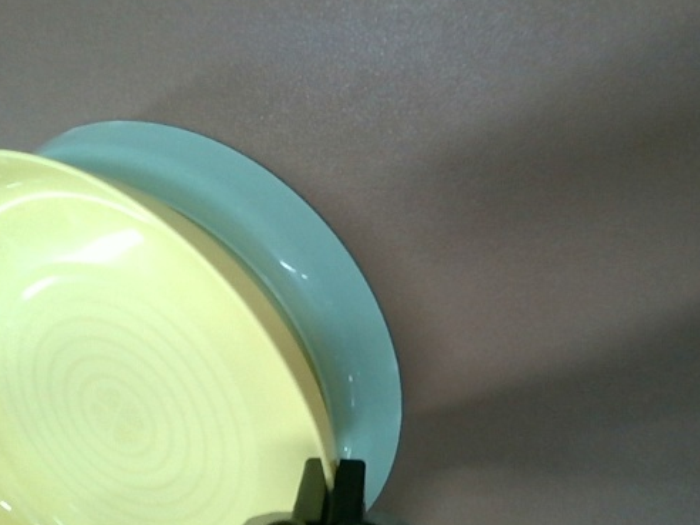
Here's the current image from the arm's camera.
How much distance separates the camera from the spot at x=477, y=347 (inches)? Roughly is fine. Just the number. 6
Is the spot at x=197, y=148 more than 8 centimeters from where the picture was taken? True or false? true
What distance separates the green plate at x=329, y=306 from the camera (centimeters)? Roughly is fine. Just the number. 17
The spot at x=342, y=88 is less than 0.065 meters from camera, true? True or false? false
